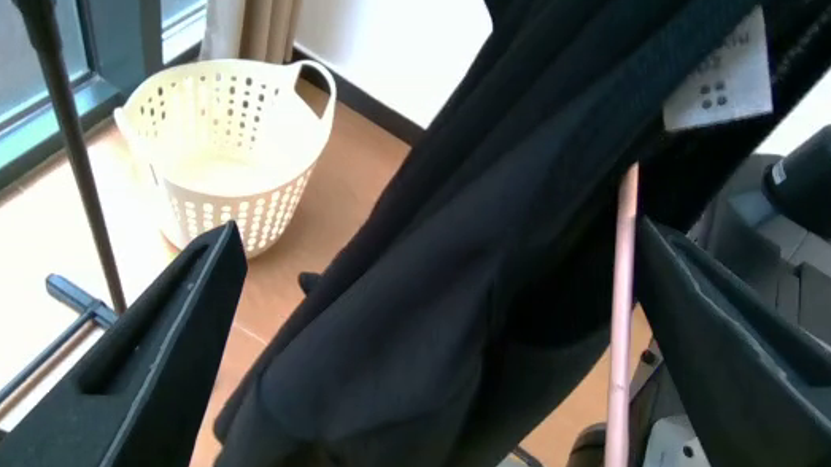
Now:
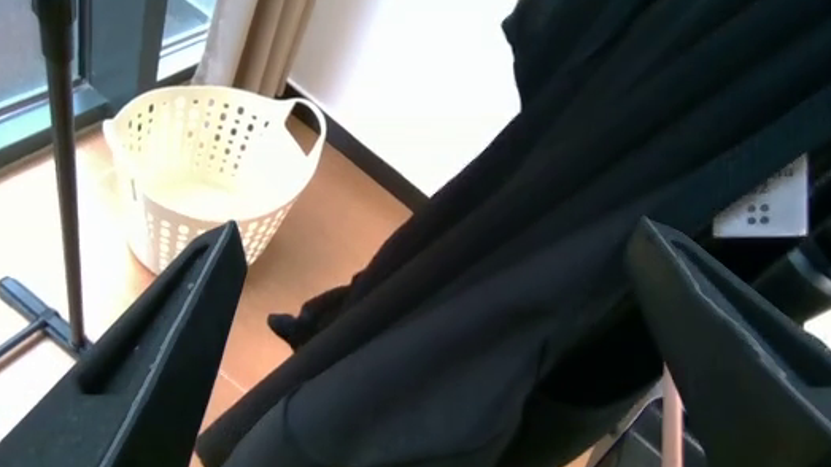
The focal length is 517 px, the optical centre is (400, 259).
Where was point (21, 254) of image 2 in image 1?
[62, 251]
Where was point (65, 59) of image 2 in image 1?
[56, 49]
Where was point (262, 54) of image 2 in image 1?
[264, 22]
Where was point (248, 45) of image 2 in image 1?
[247, 13]
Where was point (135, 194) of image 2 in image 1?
[157, 179]
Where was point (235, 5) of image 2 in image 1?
out of view
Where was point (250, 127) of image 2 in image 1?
[261, 97]
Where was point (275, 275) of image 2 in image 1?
[305, 244]
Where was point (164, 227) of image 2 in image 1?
[189, 209]
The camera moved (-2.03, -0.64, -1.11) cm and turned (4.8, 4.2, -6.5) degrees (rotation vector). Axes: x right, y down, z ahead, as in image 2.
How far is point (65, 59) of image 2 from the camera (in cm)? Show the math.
In image 1: (56, 49)
Lens distortion: small
Without the rotation = (56, 49) rotated by (-4.8, -4.2, 6.5) degrees = (36, 49)
Parallax in x = 36 − 65 = -29 px
Pixels from centre = 36 − 400 = -364 px
Depth = (focal length × move right − pixels from centre × move ahead) / parallax = (517 × (-2.03) − (-364) × (-1.11)) / (-29) = (-1049.51 − 404.04) / (-29) = -1453.55 / (-29) = 50.1 cm
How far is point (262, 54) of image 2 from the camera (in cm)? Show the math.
In image 1: (264, 22)
Lens distortion: small
Without the rotation = (264, 22) rotated by (-4.8, -4.2, 6.5) degrees = (253, 53)
Parallax in x = 253 − 262 = -9 px, too small to triangulate
Depth by eye ≈ 131.2 cm
